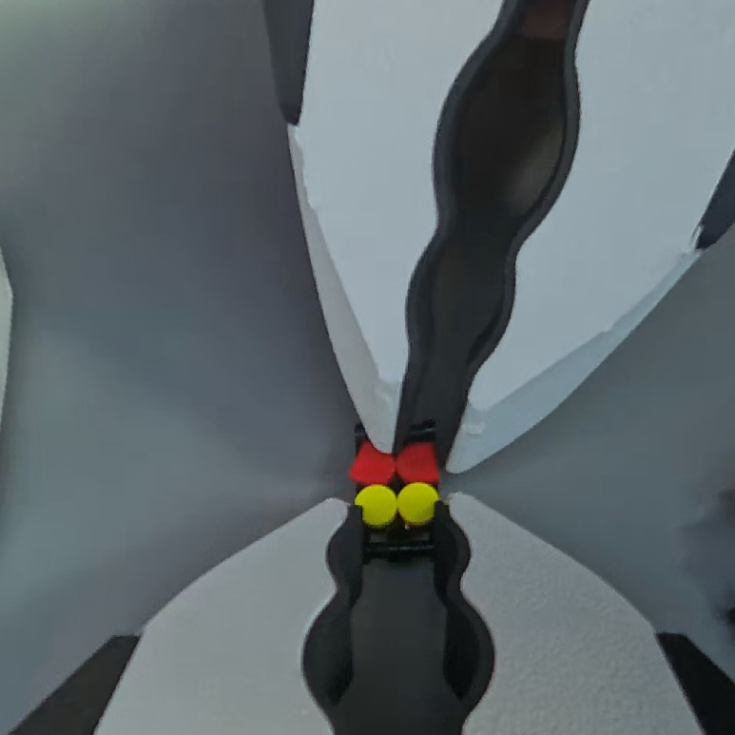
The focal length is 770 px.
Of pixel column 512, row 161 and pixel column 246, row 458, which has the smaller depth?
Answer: I'd say pixel column 246, row 458.
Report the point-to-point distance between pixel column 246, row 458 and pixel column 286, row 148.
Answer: Roughly 79 millimetres.
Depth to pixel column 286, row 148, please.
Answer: Maybe 200 millimetres.
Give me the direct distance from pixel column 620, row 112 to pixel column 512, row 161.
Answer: I'd say 75 millimetres.
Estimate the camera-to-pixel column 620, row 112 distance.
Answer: Looks like 118 millimetres.
